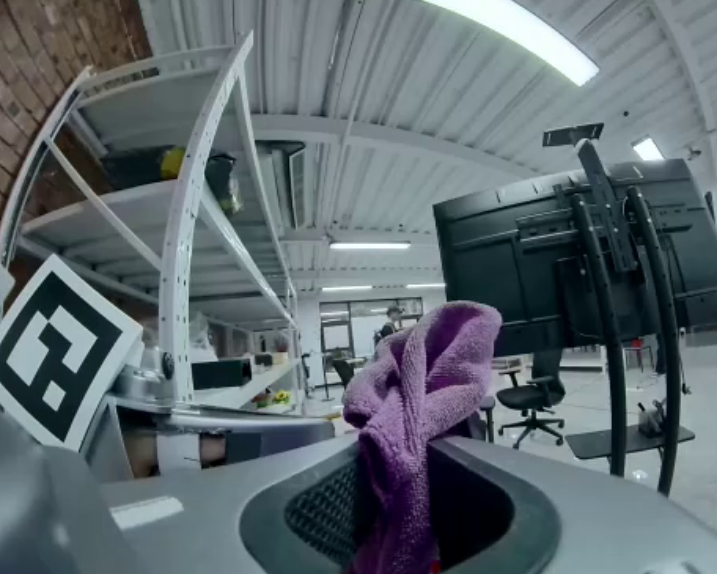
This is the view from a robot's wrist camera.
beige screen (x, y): Not found
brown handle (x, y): Brown handle not visible
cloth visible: True
